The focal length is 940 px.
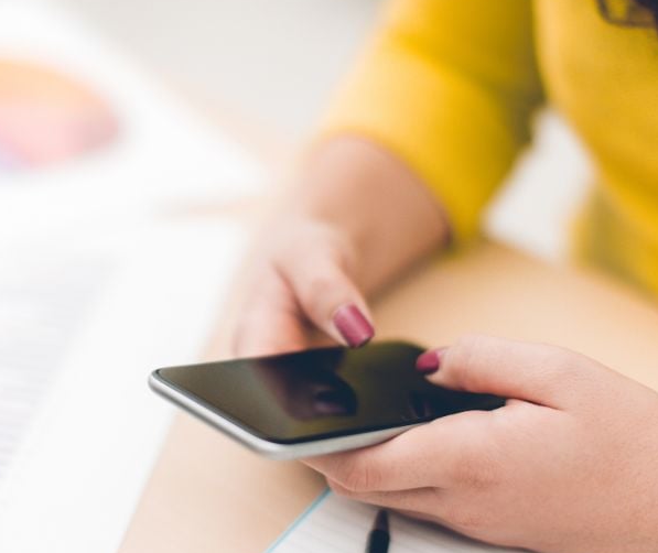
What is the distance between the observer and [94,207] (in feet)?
2.30

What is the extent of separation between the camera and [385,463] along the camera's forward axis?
0.42 metres

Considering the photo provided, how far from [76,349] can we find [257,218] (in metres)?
0.19

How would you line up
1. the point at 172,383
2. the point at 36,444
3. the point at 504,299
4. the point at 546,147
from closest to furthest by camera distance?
the point at 172,383 → the point at 36,444 → the point at 504,299 → the point at 546,147

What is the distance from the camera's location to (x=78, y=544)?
0.45 meters

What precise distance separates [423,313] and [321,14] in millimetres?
1380

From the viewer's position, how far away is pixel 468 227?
680 millimetres

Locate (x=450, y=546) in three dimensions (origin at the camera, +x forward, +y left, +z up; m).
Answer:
(0.46, -0.06, -0.13)

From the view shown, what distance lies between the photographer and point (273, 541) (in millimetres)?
458

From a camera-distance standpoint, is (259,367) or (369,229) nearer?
(259,367)

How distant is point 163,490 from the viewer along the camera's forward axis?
0.48 m

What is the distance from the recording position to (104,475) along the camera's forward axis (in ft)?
1.60

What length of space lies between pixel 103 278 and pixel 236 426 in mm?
276

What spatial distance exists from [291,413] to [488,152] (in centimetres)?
35

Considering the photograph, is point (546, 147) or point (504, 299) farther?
point (546, 147)

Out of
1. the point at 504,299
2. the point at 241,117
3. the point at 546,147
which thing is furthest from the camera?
the point at 546,147

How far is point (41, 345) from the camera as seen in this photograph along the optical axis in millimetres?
579

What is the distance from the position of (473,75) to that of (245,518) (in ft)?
1.29

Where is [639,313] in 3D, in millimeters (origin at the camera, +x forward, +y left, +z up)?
(618, -204, -24)

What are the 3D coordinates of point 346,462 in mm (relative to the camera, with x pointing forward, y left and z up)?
(434, -8, -86)

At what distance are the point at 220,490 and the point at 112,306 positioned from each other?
0.59ft

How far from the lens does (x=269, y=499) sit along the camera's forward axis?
0.48m
